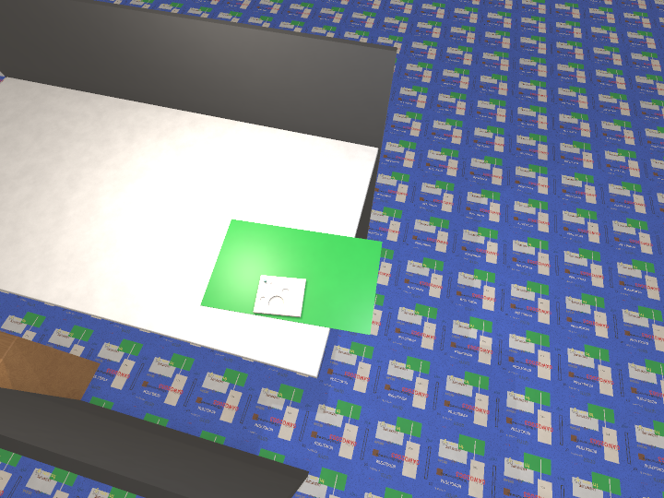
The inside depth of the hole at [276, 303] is 0.7 centimeters.
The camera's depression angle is 62°.
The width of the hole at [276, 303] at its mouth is 5.0 centimeters.
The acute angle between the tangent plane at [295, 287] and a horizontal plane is 0°.
